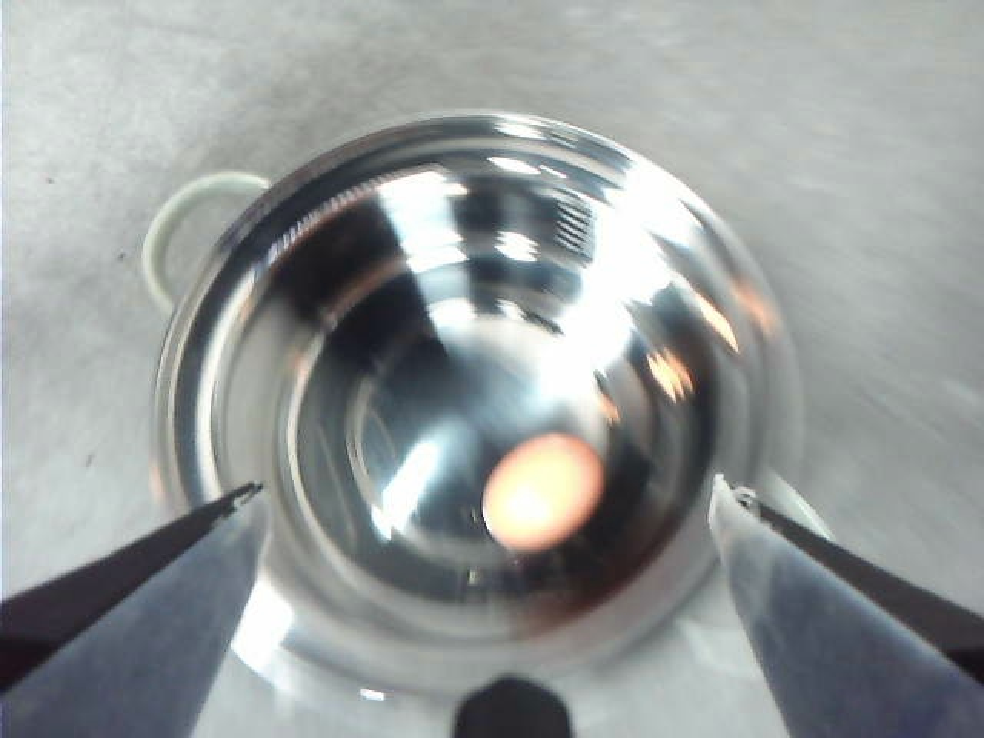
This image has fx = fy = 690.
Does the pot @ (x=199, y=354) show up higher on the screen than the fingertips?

Yes

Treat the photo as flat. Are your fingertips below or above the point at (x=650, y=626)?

Above

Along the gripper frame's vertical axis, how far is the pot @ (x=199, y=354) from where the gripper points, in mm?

21 millimeters down

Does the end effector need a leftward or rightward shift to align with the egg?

Right

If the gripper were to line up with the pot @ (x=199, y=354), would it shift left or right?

Left

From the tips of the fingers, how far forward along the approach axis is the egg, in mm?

About 178 millimeters

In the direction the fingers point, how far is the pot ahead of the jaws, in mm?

About 138 millimeters

